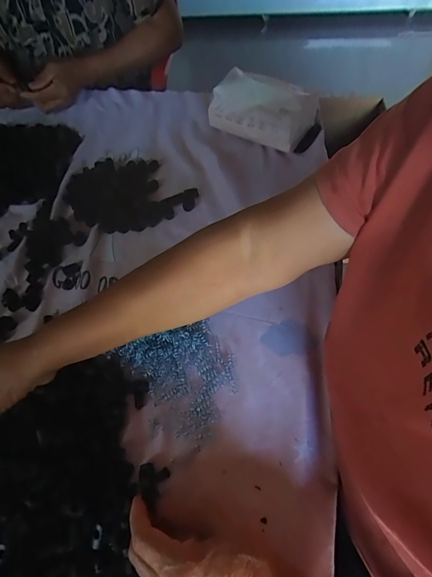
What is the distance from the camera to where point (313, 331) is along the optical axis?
420 millimetres

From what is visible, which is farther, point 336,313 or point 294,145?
point 294,145

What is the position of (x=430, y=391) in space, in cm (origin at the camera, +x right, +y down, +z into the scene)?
(13.6, 6.6, 22.0)

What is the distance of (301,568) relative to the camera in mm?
317

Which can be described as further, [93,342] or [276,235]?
[93,342]

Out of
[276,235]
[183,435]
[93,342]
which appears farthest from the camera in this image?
[183,435]

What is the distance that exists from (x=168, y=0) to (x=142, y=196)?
0.499m

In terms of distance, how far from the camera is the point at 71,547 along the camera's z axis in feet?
1.033

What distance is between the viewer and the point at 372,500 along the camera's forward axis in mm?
269

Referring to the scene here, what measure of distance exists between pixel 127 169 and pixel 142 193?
0.225 ft

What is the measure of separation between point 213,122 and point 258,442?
0.503 m

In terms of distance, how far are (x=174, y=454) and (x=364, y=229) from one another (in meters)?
0.290

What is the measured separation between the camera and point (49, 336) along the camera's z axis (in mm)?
326

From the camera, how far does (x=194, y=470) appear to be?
358mm

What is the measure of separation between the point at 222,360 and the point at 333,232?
0.203 meters

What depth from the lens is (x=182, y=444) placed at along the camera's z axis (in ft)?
1.213

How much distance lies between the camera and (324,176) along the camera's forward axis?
28.0cm

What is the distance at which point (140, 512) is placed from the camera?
309mm

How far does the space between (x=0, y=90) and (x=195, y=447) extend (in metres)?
0.685

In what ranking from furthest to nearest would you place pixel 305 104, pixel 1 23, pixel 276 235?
pixel 1 23
pixel 305 104
pixel 276 235

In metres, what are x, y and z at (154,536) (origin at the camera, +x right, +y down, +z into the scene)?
(-0.051, 0.205, 0.286)

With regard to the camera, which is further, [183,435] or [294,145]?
[294,145]

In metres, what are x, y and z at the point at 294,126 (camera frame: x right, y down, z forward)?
(0.120, -0.249, 0.532)
